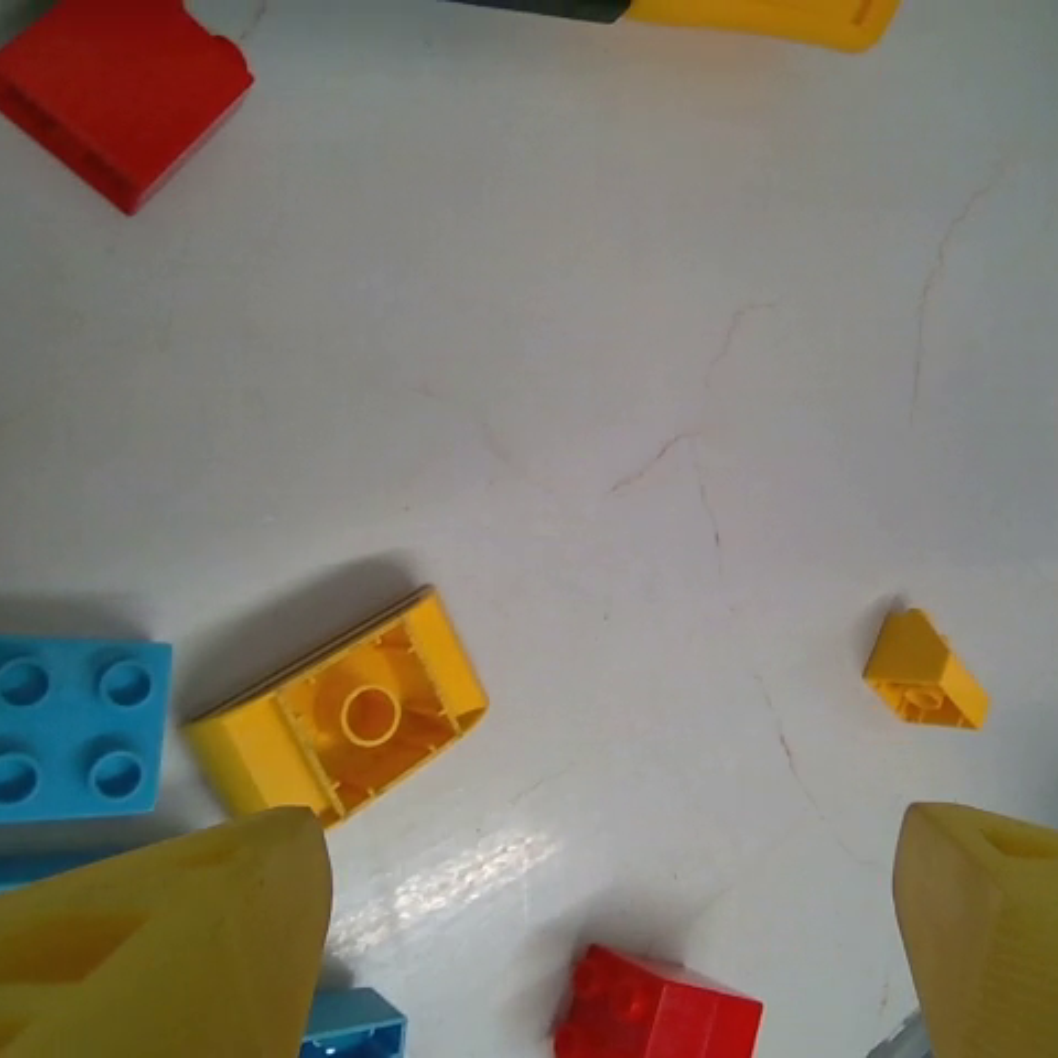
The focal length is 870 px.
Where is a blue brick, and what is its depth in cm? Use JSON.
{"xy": [9, 728], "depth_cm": 14.8}
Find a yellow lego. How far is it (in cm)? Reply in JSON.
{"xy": [333, 728], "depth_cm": 18.2}
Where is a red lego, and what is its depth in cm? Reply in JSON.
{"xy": [117, 82], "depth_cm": 17.0}
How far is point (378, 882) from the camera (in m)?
0.20
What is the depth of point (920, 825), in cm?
8.7
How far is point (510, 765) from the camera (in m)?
0.23
